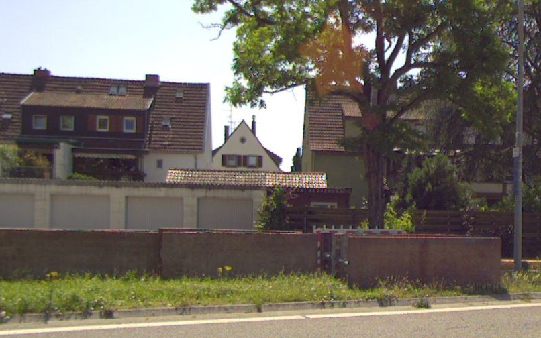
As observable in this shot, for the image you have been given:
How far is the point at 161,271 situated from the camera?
12.3 m

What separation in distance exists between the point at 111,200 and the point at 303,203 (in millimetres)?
9164

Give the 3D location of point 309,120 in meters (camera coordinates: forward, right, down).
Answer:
(50.18, 3.06, -3.52)

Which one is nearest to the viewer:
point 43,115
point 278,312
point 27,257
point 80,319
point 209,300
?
point 80,319

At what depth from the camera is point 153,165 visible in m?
49.3

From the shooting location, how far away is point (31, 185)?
95.8 ft

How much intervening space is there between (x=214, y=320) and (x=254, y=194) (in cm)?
2104

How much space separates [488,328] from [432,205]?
58.3 feet

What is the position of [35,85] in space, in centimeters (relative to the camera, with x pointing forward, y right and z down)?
(5218, -1681, -570)

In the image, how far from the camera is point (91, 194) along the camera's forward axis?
96.7ft

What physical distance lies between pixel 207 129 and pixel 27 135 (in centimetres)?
1394

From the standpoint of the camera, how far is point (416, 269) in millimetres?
11547

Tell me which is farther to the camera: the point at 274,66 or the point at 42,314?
the point at 274,66

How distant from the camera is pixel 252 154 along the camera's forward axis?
76990 millimetres

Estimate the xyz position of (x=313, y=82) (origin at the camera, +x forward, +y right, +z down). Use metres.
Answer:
(19.81, 1.32, -2.47)

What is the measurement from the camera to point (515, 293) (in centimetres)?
1112

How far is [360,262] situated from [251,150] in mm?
65715

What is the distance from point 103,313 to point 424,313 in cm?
424

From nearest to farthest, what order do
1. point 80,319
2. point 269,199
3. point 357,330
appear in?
point 357,330, point 80,319, point 269,199

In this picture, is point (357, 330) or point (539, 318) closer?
point (357, 330)

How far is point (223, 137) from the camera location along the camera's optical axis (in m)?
76.8

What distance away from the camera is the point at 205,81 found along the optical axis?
53.7m

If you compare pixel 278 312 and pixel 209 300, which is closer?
pixel 278 312
